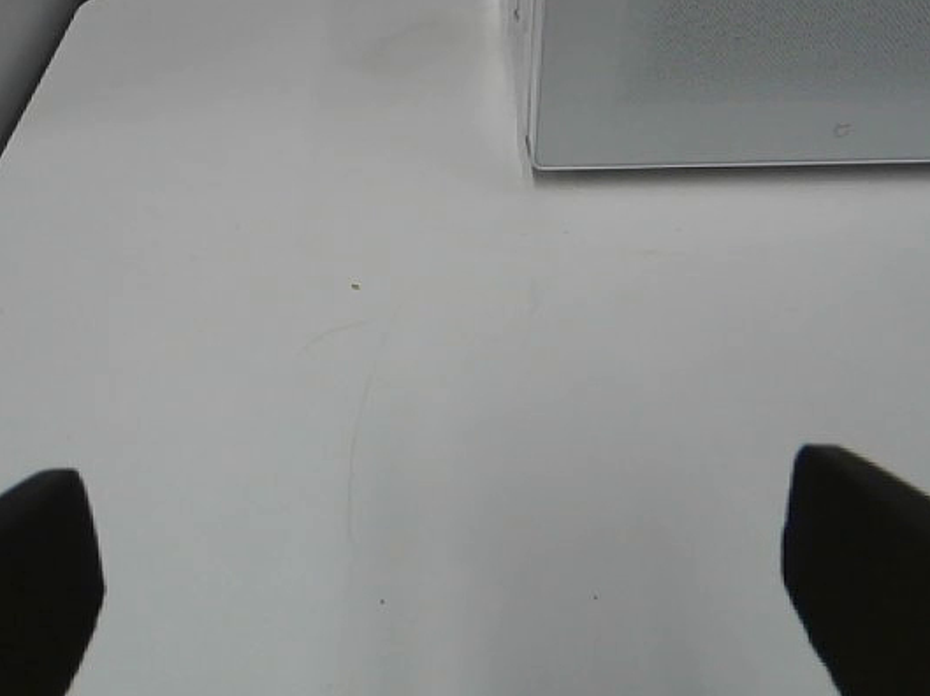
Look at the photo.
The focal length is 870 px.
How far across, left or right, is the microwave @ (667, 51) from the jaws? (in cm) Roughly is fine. Right by 13 centimeters
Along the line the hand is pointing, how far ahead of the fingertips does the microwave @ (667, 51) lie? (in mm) 385 millimeters
